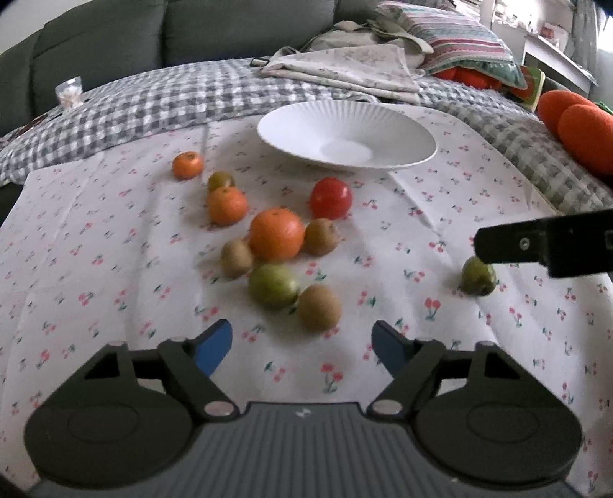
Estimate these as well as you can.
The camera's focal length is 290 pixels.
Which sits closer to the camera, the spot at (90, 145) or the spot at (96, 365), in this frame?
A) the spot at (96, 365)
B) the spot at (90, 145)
A
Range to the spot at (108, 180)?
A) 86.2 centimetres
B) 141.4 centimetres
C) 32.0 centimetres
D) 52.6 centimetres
C
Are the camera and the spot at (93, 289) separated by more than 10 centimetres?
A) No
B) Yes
B
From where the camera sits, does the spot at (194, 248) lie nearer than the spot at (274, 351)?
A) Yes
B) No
B
